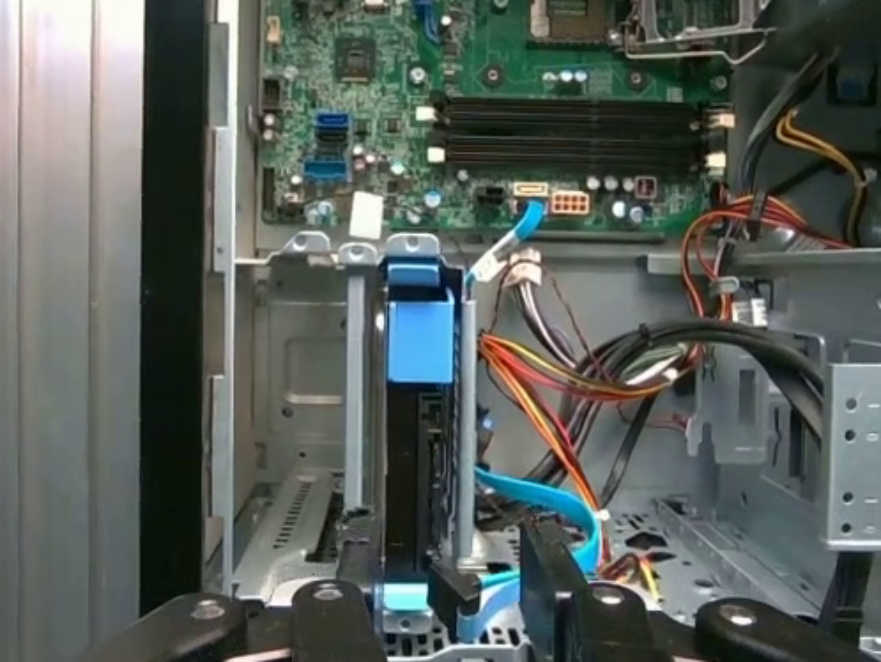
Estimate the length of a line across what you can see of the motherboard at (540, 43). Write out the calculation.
Real size ~ 23.6 cm
Opposite edges: (264, 43), (731, 43)
Size in the image = 731 - 264 = 467 px
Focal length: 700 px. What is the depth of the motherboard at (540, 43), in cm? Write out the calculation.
Distance = focal length * real size / size in the image = 700 * 23.6 / 467 = 35.4 cm
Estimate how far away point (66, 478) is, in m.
0.385
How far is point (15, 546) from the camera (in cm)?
38.5
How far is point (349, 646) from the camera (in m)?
0.093
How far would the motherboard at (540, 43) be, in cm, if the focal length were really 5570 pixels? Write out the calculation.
Distance = focal length * real size / size in the image = 5570 * 23.6 / 467 = 281.5 cm
